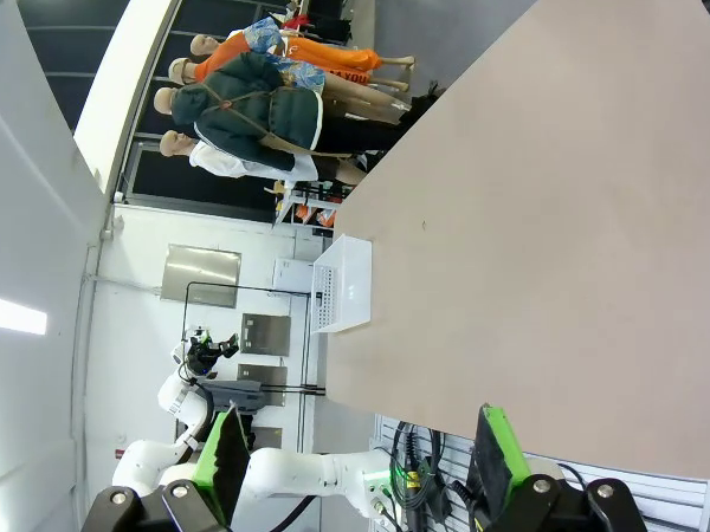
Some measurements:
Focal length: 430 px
Comparing the surface at (146,367) and the surface at (20,222), the more distant object is the surface at (146,367).
Of the surface at (359,169) and the surface at (245,239), the more distant from the viewpoint is the surface at (245,239).
The distance between the camera and the surface at (7,413) comes out to 6.8 feet.
